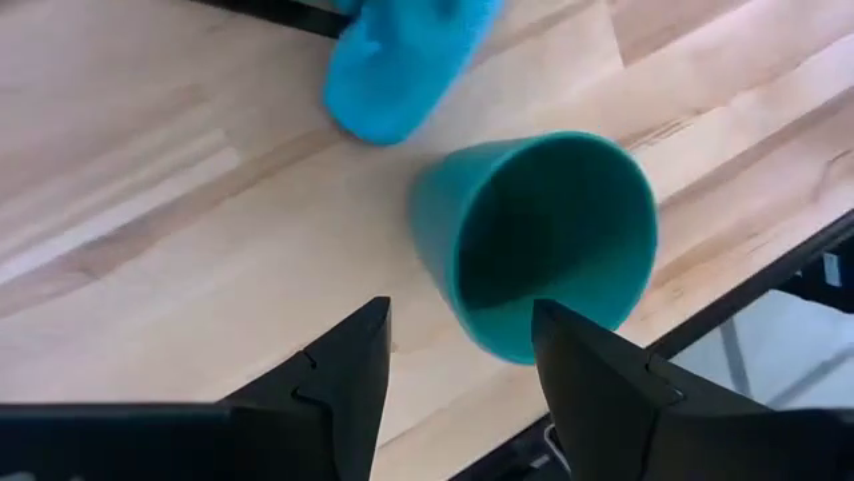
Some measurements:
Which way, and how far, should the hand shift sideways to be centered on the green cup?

right: 1.5 inches

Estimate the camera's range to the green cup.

8.3 inches

